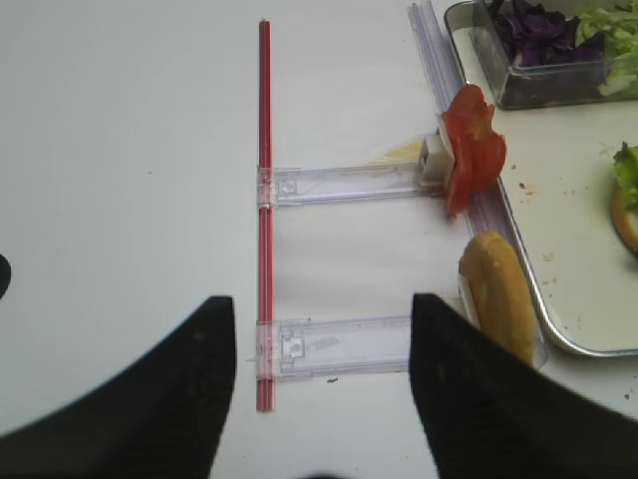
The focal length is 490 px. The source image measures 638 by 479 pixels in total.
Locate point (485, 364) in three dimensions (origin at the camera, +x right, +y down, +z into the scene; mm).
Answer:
(28, 25, 83)

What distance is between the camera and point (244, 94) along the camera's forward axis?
0.471 metres

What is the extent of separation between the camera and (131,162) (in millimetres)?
429

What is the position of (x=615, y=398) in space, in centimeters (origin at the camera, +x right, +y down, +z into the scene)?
(18.6, 11.4, 30.9)

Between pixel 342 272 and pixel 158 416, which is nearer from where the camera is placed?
pixel 158 416

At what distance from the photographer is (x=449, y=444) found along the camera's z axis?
0.305 feet

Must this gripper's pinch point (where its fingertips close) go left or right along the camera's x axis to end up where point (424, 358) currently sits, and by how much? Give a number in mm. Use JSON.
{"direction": "right", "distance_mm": 22}

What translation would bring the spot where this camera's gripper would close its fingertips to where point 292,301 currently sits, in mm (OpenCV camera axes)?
(-21, 34, 231)

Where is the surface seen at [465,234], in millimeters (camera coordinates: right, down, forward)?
(112, 13, 377)

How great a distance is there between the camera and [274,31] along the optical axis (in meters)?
0.523

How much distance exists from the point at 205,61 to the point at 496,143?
303 mm

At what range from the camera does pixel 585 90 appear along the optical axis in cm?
43.3

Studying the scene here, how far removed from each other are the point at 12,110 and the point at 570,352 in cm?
51.8

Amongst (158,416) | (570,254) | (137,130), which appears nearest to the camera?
(158,416)

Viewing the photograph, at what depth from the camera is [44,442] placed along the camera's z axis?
6.0cm

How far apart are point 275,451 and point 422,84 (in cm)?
34.3

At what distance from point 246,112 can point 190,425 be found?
1.312ft

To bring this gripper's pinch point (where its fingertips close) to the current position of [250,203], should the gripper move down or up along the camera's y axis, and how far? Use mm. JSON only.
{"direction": "up", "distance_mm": 39}

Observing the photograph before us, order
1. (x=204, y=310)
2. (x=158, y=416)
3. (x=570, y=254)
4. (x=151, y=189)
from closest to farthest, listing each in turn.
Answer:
(x=158, y=416) < (x=204, y=310) < (x=570, y=254) < (x=151, y=189)

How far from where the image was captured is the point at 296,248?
37.6 cm

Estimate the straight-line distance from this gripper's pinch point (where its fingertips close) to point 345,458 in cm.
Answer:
21.2

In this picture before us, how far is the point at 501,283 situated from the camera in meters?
0.255

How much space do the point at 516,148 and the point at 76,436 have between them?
0.420 meters

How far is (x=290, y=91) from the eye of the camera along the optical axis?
1.549 ft

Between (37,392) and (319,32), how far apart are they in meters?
0.411

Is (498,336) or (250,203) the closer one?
(498,336)

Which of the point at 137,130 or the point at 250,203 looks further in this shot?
the point at 137,130
